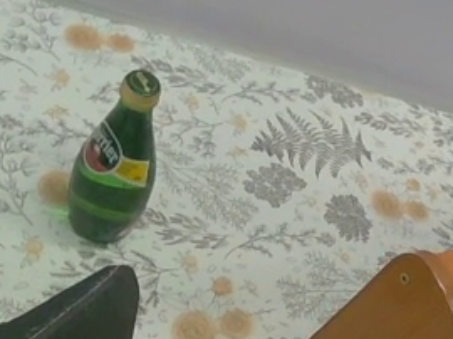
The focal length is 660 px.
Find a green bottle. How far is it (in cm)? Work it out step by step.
Pixel: (114, 170)
Endpoints: (82, 146), (155, 164)
Apparent span = sqrt((155 - 82)^2 + (164 - 146)^2) = 75 px
Real span: about 5.8 cm
Distance from the camera = focal length * real span / apparent span = 660 * 5.8 / 75 = 51.0 cm
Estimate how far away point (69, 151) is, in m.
0.635
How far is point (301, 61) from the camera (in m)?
0.847
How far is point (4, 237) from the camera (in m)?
0.562
